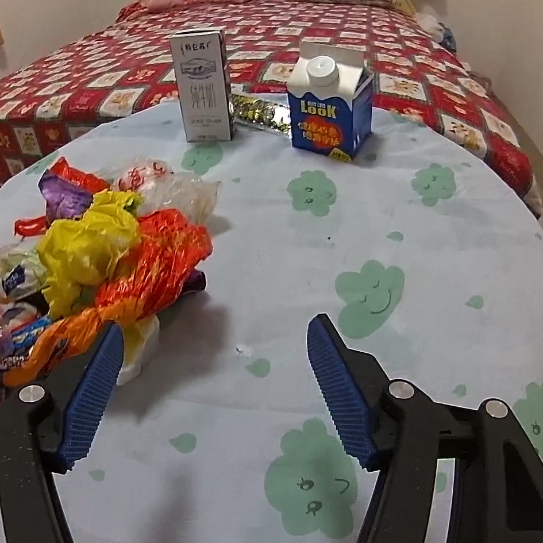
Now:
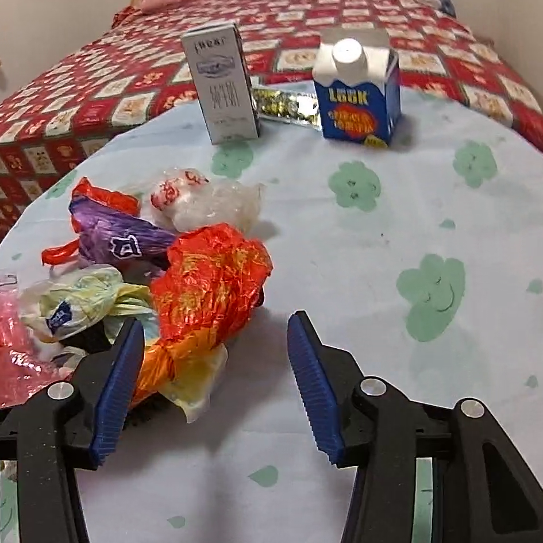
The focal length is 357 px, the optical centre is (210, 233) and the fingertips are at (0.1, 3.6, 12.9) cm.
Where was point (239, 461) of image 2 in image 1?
[164, 429]
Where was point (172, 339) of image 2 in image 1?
[103, 304]
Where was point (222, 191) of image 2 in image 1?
[181, 183]
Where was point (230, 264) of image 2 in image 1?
[170, 245]
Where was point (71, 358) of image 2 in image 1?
[23, 312]
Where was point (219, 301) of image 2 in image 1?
[151, 275]
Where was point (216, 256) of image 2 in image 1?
[159, 237]
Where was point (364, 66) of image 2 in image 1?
[336, 81]
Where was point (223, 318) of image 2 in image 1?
[152, 291]
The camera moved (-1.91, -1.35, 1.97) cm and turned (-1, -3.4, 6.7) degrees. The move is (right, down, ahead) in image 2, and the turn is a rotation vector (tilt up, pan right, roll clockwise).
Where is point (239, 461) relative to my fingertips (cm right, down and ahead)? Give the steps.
In image 1: (164, 429)
Lens distortion: too large to triangulate
Estimated depth ≈ 15.5 cm
Right of the camera ≈ 1.5 cm
Down from the camera ≈ 11.7 cm
Offset = (right, down, depth) − fingertips = (1.5, 11.7, 15.5) − (0.1, 3.6, 12.9) = (1.4, 8.1, 2.6) cm
Would closing now pinch that exact spot? no
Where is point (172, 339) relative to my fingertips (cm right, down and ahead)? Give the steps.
In image 1: (103, 304)
Lens distortion: small
Corrected for the turn = (103, 304) rotated by (1, 3.4, -6.7) degrees = (134, 307)
Parallax in x = 134 − 172 = -38 px
Pixels from centre = 134 − 210 = -76 px
Depth = (focal length × move right − pixels from centre × move ahead) ÷ parallax = (357 × (-1.91) − (-76) × 1.97) ÷ (-38) = (-681.87 − (-149.72)) ÷ (-38) = -532.15 ÷ (-38) = 14.0 cm
Right of the camera = (x − centre x) × depth ÷ focal length = (172 − 210) × 14.0 ÷ 357 = -1.5 cm
Down from the camera = (y − centre y) × depth ÷ focal length = (339 − 233) × 14.0 ÷ 357 = 4.2 cm
Offset = (right, down, depth) − fingertips = (-1.5, 4.2, 14.0) − (0.1, 3.6, 12.9) = (-1.6, 0.6, 1.1) cm
Would closing now pinch that exact spot? maybe
